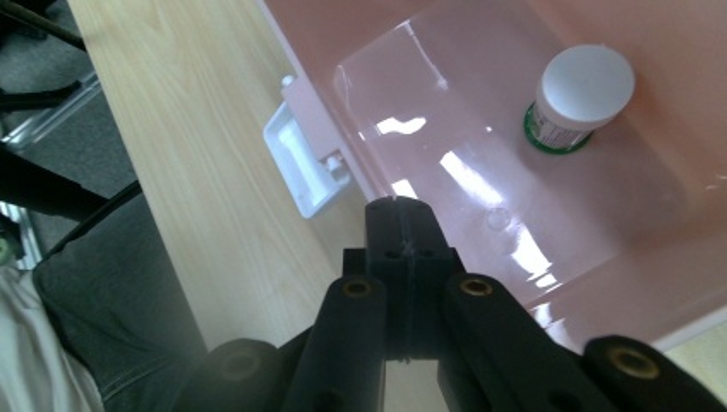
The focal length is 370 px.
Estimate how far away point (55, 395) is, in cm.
30.4
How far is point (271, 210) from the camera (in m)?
0.267
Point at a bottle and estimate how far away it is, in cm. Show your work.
Position in the image: (587, 83)
Opposite edges: (547, 69), (601, 124)
Size in pixels = √((601 - 547)² + (124 - 69)²) = 77 px
Actual size ≈ 3.7 cm
Distance = focal length · actual size / size in pixels = 370 · 3.7 / 77 = 17.8 cm
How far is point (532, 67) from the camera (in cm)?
23.9
